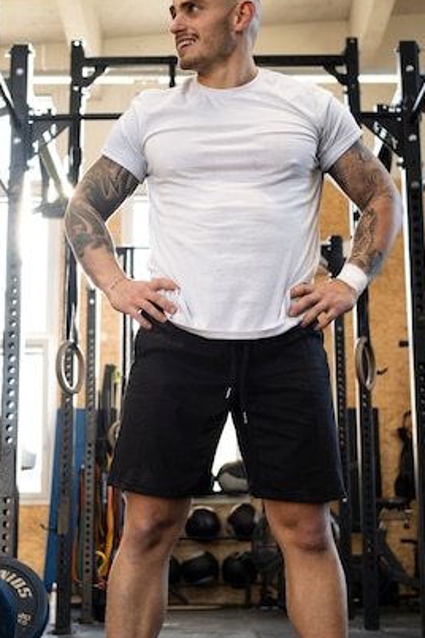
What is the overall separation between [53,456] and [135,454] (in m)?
6.03

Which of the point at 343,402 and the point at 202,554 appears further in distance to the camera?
the point at 202,554

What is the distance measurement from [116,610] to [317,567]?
1.08 ft

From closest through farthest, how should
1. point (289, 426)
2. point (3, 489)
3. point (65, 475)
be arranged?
1. point (289, 426)
2. point (3, 489)
3. point (65, 475)

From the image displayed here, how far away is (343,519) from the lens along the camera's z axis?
4636 millimetres

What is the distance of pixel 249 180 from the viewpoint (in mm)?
1618

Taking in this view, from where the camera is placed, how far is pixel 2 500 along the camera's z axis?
3389mm

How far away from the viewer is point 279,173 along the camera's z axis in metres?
1.62

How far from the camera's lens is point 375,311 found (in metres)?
7.84

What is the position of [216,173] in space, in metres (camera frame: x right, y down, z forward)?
(0.01, -0.25, 1.63)

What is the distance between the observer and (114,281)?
159cm

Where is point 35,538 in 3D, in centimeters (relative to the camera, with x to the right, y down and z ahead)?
(-139, 173, 743)

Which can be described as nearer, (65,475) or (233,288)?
(233,288)

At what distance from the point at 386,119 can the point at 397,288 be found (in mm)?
4380

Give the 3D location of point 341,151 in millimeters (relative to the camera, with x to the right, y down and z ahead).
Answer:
(230, -297, 1688)

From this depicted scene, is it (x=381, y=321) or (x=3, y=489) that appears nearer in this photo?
(x=3, y=489)

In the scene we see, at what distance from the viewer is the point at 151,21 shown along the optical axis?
27.4 ft

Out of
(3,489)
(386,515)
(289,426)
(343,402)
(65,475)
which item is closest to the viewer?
(289,426)

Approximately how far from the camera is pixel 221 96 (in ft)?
5.47

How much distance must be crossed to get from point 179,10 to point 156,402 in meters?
0.70

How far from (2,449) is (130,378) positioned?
2033mm

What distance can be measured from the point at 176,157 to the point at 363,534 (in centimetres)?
287

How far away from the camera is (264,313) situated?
1.55 metres
